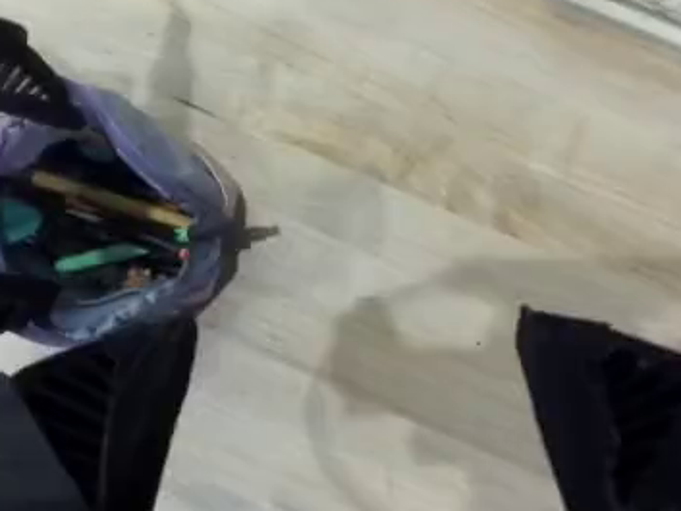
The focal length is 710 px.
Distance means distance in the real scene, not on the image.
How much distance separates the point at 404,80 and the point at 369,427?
9.08 inches

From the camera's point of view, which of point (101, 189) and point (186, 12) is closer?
point (101, 189)

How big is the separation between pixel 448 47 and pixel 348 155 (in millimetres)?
97

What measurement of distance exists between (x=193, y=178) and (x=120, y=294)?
0.287ft

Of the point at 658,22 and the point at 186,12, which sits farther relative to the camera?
the point at 186,12

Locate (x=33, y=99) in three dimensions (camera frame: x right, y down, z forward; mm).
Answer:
(-162, -83, 380)

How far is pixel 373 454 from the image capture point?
1.512 ft

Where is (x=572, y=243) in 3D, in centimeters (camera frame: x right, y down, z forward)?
(15.0, -0.7, 45.6)

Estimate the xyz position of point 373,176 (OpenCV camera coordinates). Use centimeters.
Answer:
(2.2, -5.2, 46.9)

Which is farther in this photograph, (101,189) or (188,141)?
(188,141)

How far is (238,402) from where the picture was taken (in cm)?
47.0

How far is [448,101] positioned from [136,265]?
0.754ft

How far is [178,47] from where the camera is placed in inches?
19.08

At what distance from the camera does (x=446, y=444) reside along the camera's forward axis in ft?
1.500

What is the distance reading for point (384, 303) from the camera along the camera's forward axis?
46.5cm

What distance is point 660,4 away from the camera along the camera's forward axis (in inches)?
17.51

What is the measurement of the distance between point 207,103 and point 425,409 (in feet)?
0.824

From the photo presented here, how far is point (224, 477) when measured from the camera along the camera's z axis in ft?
1.538

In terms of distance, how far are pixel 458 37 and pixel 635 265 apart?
0.188 m

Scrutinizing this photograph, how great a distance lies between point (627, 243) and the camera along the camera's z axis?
45.3 centimetres

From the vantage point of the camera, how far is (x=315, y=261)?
47.0 centimetres
